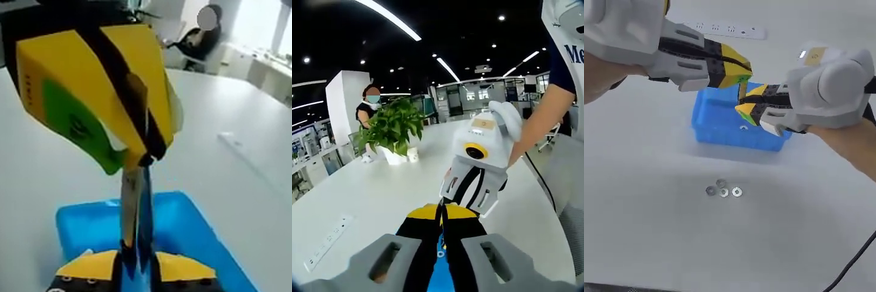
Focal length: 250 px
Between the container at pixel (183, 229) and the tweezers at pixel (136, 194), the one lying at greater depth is the container.
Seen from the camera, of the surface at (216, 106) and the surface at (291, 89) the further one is the surface at (291, 89).
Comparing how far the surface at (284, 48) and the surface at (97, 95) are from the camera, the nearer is the surface at (97, 95).
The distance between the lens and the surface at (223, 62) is three hundred forty-five centimetres.
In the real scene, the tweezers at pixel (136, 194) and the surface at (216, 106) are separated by sixty-two centimetres, point to point.
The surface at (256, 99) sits eighty-seven centimetres from the camera.
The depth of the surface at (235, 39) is three hundred ninety-five centimetres.
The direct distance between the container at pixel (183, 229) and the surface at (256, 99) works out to seventy-nine centimetres.
